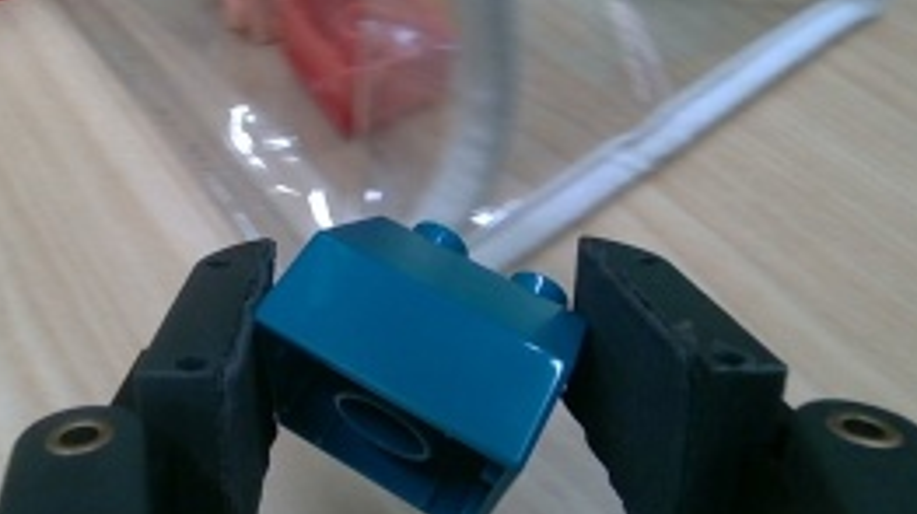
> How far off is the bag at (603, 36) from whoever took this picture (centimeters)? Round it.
Approx. 21 cm.
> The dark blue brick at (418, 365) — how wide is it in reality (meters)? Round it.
Approx. 0.03 m.
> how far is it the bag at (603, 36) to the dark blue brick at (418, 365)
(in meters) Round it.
Approx. 0.16 m.
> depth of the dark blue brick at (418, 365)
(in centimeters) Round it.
Approx. 8 cm.
